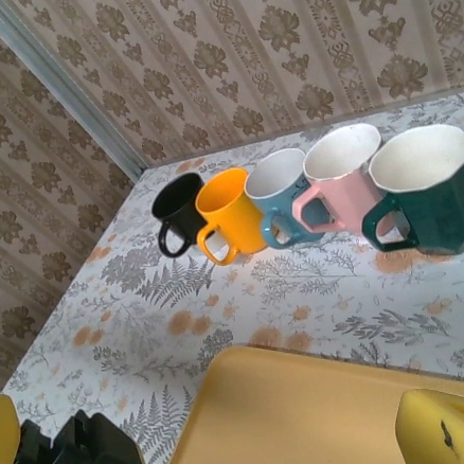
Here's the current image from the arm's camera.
**Could the gripper sweep through the whole right half of the photo and hit the pale pink mug?**
Yes.

**Which side edge, left or right, could the pale pink mug reach only after the longer sideways trip?**
Left.

